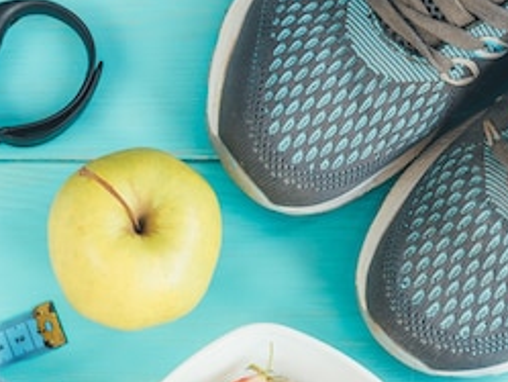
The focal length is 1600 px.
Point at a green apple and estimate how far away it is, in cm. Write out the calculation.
Pixel: (135, 237)
Edge pixels: (109, 325), (162, 152)
Span in the image = sqrt((162 - 109)^2 + (325 - 152)^2) = 181 px
Physical span ≈ 8.1 cm
Distance = focal length * physical span / span in the image = 1600 * 8.1 / 181 = 71.6 cm
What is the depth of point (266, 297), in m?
0.772
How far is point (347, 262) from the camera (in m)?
0.776
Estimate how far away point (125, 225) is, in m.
0.714
